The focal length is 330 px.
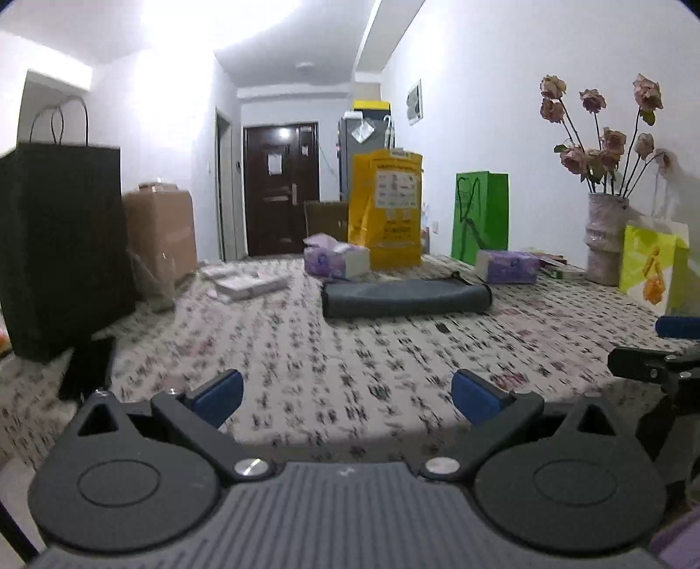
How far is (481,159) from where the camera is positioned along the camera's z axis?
150.2 centimetres

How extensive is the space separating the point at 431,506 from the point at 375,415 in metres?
0.246

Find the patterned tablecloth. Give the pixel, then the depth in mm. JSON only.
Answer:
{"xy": [333, 372], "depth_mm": 357}

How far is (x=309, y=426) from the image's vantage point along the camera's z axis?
0.265 metres

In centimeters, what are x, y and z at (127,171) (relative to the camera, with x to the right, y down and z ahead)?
(-213.8, -117.1, 248.0)

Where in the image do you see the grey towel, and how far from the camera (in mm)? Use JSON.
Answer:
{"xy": [405, 298], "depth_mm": 522}

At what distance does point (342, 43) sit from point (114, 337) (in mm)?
3748

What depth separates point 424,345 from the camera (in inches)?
16.29

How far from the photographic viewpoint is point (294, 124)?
4561 millimetres

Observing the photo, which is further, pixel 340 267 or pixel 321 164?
pixel 321 164

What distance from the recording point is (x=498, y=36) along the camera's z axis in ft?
3.496

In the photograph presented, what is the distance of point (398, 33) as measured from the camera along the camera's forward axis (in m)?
2.356

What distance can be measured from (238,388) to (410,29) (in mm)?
3172

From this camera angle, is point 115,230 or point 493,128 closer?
point 115,230

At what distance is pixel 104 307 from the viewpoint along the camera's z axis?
44.7 centimetres

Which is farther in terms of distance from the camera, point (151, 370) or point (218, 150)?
point (218, 150)

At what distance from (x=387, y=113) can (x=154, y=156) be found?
245.7 centimetres

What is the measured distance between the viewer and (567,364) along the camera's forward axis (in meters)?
0.333

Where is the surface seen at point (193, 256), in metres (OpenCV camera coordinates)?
(-0.431, -0.100, 0.832)
